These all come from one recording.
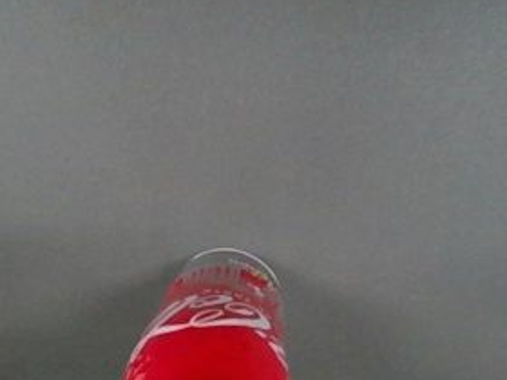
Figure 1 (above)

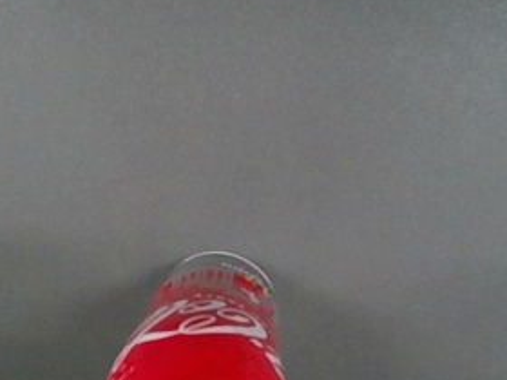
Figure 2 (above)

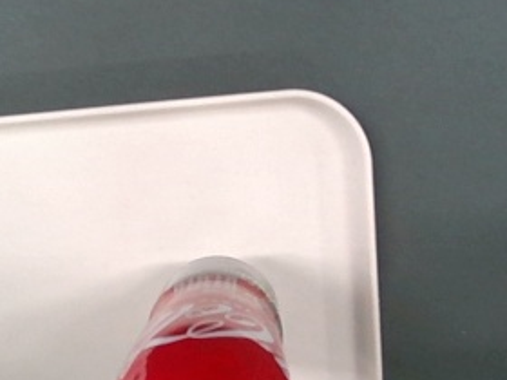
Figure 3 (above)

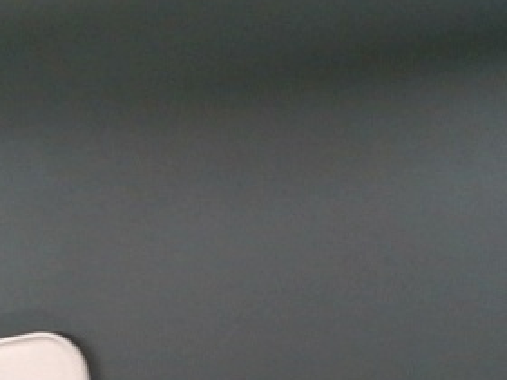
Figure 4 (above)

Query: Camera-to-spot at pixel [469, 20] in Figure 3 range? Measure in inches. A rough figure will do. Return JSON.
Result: {"answer_in": 13}
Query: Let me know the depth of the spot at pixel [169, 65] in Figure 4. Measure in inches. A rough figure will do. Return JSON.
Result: {"answer_in": 22}
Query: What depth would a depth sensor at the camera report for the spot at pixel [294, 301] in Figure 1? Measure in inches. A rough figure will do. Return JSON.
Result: {"answer_in": 12}
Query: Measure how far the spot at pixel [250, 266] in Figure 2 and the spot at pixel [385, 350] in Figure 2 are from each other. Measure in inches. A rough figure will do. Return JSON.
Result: {"answer_in": 3}
